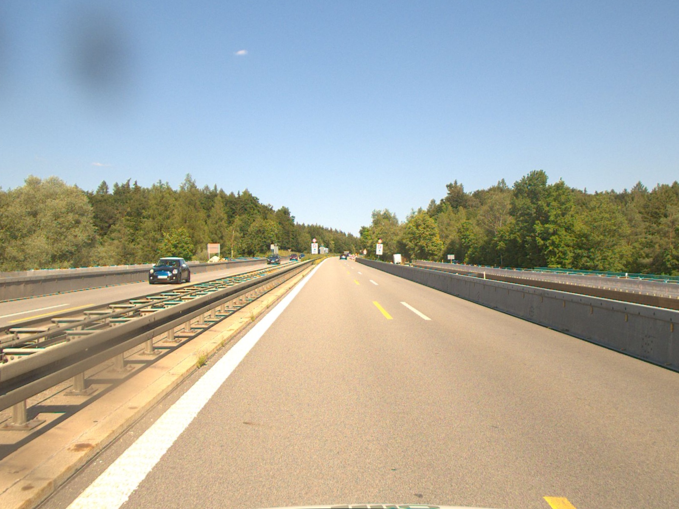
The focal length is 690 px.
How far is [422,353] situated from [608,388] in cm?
319

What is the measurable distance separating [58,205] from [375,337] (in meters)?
54.2

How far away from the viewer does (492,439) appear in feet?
18.5

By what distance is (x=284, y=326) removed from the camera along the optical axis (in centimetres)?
1389

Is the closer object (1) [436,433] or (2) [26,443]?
(2) [26,443]

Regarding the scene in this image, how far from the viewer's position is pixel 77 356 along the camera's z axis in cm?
598

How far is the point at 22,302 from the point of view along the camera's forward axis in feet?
74.7

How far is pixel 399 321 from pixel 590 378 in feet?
22.8

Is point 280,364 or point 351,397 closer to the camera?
point 351,397

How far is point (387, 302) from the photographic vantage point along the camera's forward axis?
830 inches

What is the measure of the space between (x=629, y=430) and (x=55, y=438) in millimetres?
4702

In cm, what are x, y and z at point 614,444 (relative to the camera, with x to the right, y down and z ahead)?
(225, 148, 557)

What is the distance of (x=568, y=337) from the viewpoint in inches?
501

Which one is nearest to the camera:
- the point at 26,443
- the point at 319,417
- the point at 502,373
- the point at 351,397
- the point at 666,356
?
the point at 26,443

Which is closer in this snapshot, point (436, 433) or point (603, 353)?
point (436, 433)

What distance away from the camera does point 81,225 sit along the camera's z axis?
205 feet

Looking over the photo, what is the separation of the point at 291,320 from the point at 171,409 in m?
8.49

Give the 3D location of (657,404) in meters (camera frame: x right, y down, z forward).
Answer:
(3.29, 1.48, 7.06)

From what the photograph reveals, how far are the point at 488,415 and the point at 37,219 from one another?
2503 inches

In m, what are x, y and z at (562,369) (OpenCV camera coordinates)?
(2.99, 1.47, 9.15)

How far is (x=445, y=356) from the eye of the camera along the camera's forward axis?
1004 centimetres

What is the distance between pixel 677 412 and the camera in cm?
666

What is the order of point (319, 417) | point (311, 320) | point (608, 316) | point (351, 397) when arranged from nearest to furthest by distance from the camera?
point (319, 417), point (351, 397), point (608, 316), point (311, 320)
